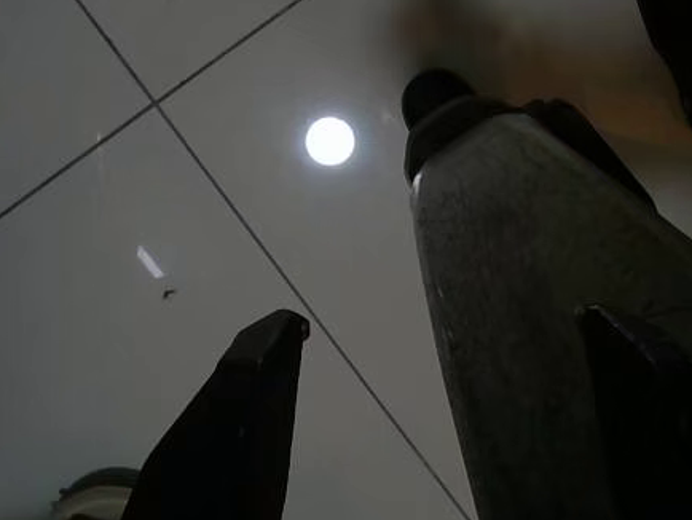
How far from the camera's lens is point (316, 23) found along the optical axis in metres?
0.576

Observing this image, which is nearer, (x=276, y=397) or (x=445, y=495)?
(x=276, y=397)

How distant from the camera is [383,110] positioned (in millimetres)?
595

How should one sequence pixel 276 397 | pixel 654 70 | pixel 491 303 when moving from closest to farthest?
pixel 276 397
pixel 491 303
pixel 654 70

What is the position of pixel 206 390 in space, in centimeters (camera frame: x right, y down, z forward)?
(-1.8, 1.7, 8.6)

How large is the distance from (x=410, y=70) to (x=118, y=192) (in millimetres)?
301

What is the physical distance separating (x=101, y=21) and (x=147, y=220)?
185 millimetres

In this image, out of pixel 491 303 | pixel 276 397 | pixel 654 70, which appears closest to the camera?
pixel 276 397

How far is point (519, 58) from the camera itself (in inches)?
22.58

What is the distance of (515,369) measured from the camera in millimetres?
129

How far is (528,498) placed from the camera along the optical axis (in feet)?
0.355

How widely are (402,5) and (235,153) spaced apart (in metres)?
0.207

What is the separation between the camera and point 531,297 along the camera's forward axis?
0.142m

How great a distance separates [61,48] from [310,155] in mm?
241

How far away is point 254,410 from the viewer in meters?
0.082

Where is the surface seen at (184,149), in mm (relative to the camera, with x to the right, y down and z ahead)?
(-152, -105, 626)

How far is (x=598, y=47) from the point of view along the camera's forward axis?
1.853ft

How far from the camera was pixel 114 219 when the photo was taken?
649 millimetres

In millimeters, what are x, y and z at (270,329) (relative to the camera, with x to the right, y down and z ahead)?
(-11, 10, 99)

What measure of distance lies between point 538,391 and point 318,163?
1.687 ft

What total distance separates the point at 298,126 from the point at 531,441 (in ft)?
1.722

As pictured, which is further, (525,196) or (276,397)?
(525,196)

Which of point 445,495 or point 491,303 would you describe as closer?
point 491,303
